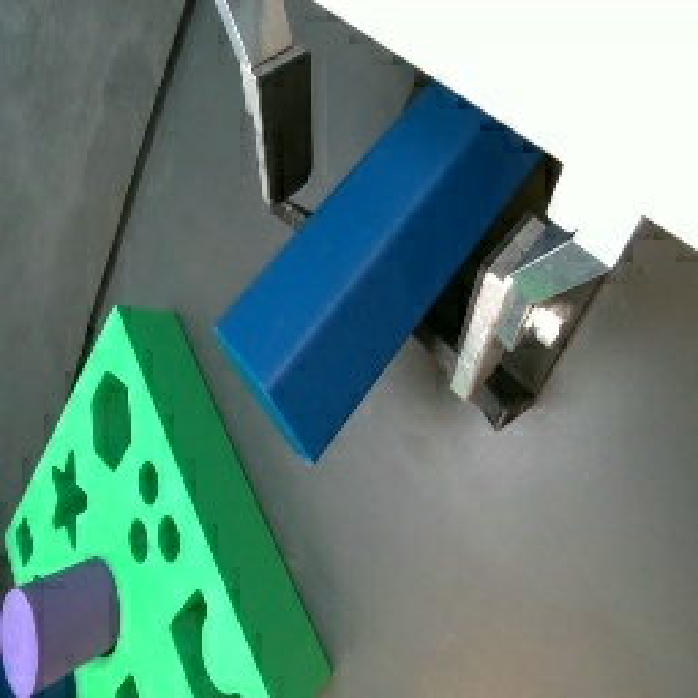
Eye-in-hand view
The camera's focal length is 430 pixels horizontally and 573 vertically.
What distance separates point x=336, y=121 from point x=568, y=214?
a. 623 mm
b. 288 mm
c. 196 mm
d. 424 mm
c
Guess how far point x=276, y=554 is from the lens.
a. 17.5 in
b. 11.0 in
b
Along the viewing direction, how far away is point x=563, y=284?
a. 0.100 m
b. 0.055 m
a
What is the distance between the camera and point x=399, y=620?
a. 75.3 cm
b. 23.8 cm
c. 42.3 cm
b
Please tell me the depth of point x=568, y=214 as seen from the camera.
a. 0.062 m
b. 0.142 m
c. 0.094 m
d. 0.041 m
c
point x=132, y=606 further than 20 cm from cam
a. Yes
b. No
a
